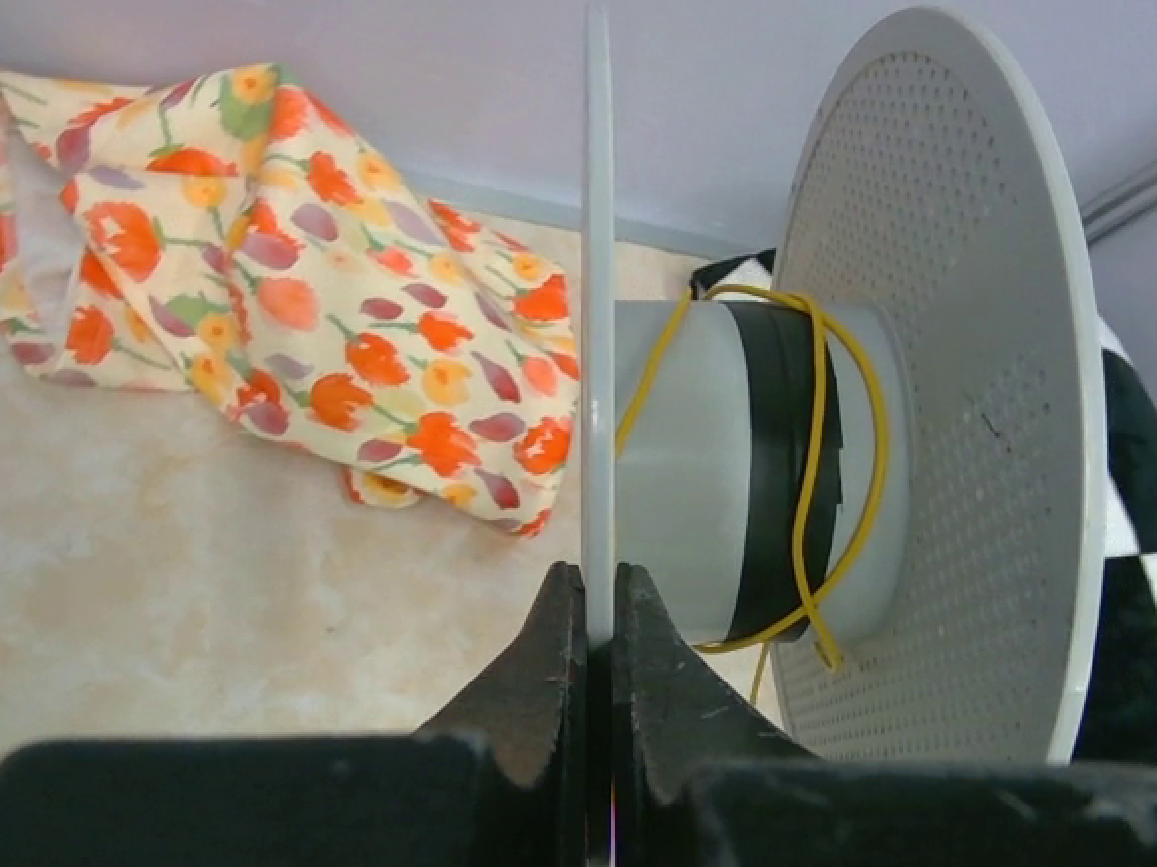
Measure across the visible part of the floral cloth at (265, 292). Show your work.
Physical size ≈ 17.9 cm
Edges: (220, 410), (334, 114)
Size in pixels = √((334 - 220)² + (410 - 114)²) = 317 px
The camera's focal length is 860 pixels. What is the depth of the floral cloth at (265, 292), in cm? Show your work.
Distance from the camera = focal length · physical size / size in pixels = 860 · 17.9 / 317 = 48.6 cm
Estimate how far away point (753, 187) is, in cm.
72.2
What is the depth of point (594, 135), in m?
0.12
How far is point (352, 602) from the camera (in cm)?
48.8
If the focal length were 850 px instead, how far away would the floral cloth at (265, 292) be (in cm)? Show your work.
Distance from the camera = focal length · physical size / size in pixels = 850 · 17.9 / 317 = 48.0 cm
